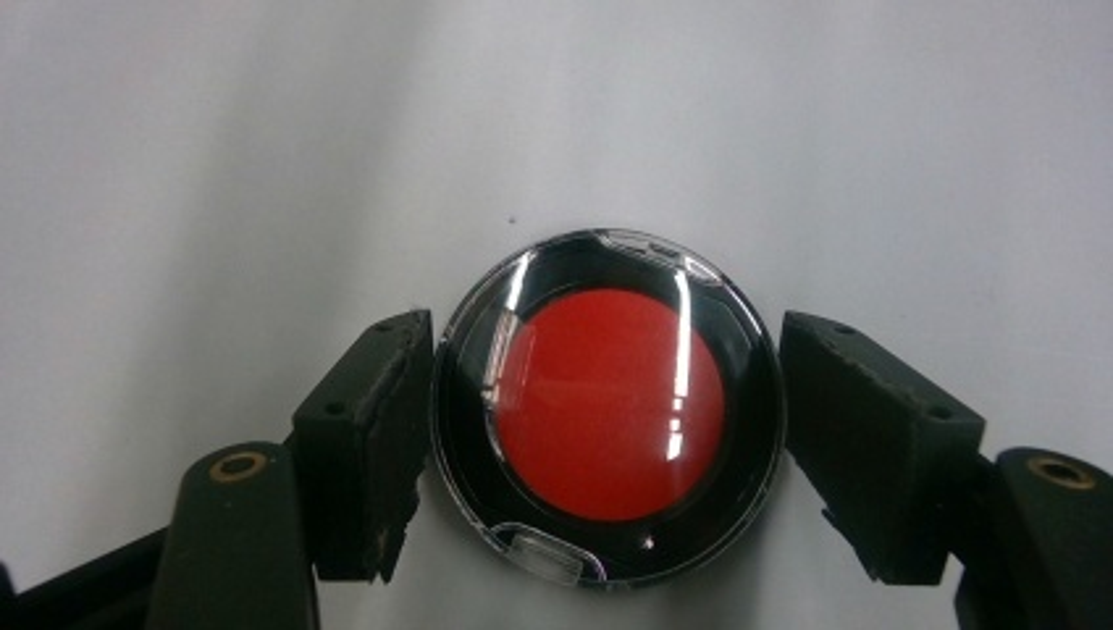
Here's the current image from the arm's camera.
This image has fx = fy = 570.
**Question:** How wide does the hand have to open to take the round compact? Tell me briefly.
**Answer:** Best guess: 5.3 centimetres.

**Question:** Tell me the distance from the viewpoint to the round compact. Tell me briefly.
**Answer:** The round compact sits about 8.8 centimetres away.

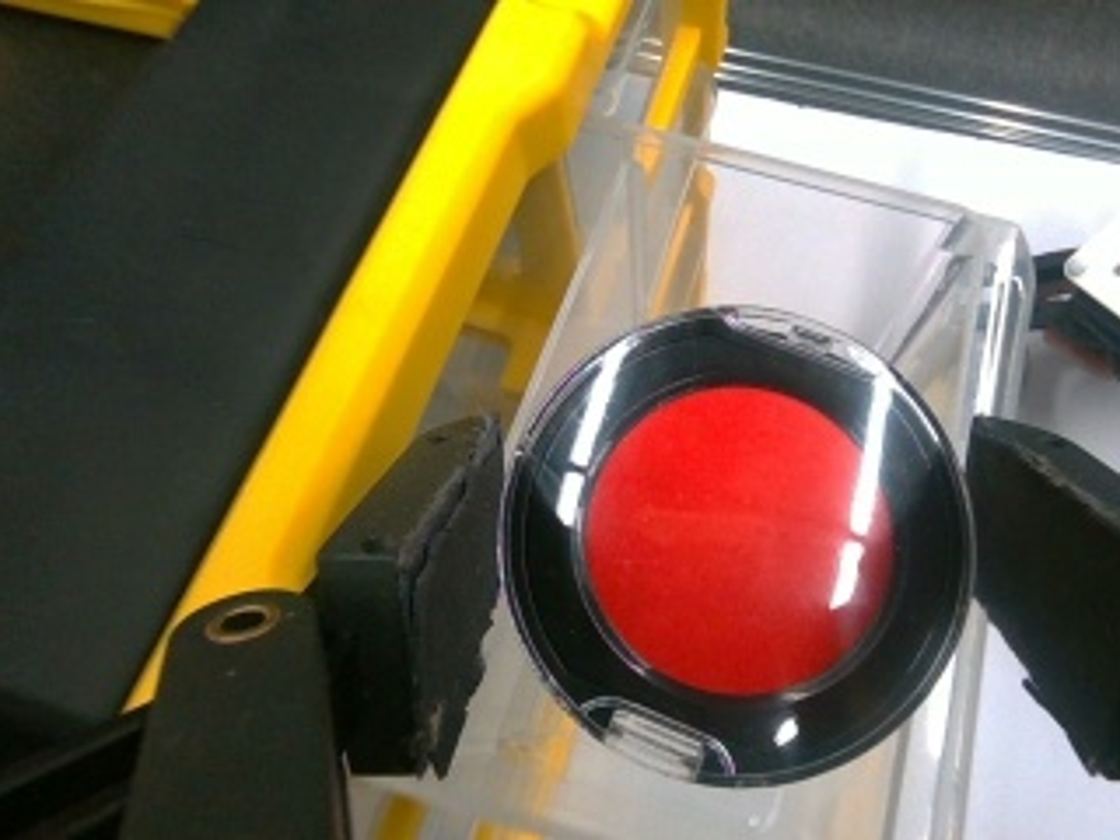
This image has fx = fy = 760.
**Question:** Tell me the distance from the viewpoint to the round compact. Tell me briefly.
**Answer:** The round compact sits about 8.6 centimetres away.

